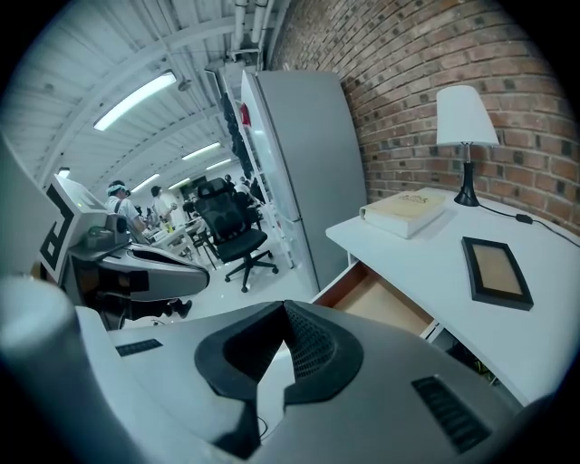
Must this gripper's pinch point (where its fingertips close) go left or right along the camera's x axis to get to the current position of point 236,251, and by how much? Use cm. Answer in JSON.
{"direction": "left", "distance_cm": 47.8}

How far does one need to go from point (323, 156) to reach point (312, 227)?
1.322ft

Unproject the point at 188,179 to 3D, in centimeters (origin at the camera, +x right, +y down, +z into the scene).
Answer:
(-307.7, -161.5, 349.8)

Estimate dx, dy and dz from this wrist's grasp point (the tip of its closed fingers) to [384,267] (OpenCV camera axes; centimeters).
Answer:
(17.9, 1.0, 10.6)

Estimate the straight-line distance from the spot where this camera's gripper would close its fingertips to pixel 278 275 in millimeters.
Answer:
1359

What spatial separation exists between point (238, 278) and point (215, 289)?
0.327m

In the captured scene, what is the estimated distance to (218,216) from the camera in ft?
4.753

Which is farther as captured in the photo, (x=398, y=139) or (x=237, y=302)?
(x=237, y=302)

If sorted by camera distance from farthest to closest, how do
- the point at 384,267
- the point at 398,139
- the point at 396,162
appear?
1. the point at 396,162
2. the point at 398,139
3. the point at 384,267

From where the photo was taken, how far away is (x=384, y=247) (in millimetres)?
255

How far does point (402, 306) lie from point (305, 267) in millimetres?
619

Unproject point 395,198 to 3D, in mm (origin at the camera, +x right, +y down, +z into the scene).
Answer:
(328, -106, 352)

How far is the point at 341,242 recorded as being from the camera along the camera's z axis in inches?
12.93

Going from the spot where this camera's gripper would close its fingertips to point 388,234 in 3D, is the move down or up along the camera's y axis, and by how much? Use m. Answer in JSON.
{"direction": "up", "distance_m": 0.049}

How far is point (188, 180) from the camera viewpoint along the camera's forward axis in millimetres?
3515

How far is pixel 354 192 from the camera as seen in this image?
0.798 m

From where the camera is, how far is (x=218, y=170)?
3.713 metres

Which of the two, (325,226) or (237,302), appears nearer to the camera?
(325,226)

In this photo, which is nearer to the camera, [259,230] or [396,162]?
[396,162]

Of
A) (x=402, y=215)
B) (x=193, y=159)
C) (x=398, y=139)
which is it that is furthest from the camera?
(x=193, y=159)

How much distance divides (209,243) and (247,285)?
0.596 metres

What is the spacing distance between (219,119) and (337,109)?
3401mm

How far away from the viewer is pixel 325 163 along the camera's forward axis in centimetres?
68.8

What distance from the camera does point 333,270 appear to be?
94.8cm

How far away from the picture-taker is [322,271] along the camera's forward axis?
3.012 feet

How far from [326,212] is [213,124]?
3818 mm

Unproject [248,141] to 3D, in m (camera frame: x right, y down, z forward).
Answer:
(-0.323, -0.737, 0.972)
